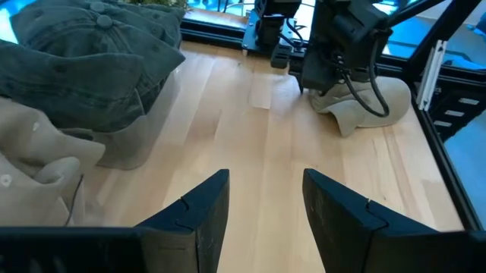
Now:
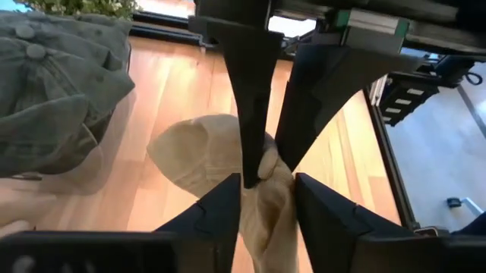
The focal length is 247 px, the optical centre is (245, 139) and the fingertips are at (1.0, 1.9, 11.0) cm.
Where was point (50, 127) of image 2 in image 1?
[108, 80]
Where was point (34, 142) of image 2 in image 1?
[93, 93]
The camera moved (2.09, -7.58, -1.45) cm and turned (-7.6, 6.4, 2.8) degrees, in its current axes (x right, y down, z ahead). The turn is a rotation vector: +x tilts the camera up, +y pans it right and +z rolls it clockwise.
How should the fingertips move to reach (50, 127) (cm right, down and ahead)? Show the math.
Match in image 1: (108, 80)
Lens distortion: small
Corrected for the turn = (108, 80) rotated by (7.6, -6.4, -2.8) degrees = (58, 46)
Parallax in y = 46 - 127 = -81 px
Pixels from centre = 46 - 139 = -93 px
Depth = (focal length * move down - pixels from centre * move ahead) / parallax = (247 * (-7.58) - (-93) * (-1.45)) / (-81) = (-1872.26 - 134.85) / (-81) = -2007.11 / (-81) = 24.8 cm
Right of the camera: about -19.9 cm
Down from the camera: about -1.2 cm
From the fingertips = (right, down, depth) - fingertips = (-19.9, -1.2, 24.8) - (1.0, 1.9, 11.0) = (-20.9, -3.1, 13.8) cm
Between the fingers? no
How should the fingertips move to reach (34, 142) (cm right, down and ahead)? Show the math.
Match in image 1: (93, 93)
Lens distortion: small
Corrected for the turn = (93, 93) rotated by (7.6, -6.4, -2.8) degrees = (42, 62)
Parallax in y = 62 - 142 = -80 px
Pixels from centre = 62 - 139 = -77 px
Depth = (focal length * move down - pixels from centre * move ahead) / parallax = (247 * (-7.58) - (-77) * (-1.45)) / (-80) = (-1872.26 - 111.65) / (-80) = -1983.91 / (-80) = 24.8 cm
Right of the camera: about -21.5 cm
Down from the camera: about 0.4 cm
From the fingertips = (right, down, depth) - fingertips = (-21.5, 0.4, 24.8) - (1.0, 1.9, 11.0) = (-22.5, -1.5, 13.8) cm
Between the fingers? no
